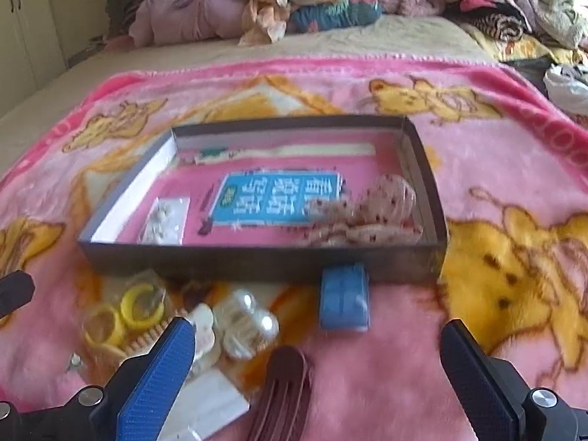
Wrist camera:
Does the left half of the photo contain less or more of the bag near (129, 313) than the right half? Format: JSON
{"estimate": "more"}

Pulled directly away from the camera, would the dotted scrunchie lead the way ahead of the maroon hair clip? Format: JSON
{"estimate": "yes"}

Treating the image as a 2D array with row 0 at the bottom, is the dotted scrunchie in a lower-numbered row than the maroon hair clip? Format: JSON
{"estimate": "no"}

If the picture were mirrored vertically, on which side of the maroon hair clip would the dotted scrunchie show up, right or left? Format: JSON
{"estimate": "right"}

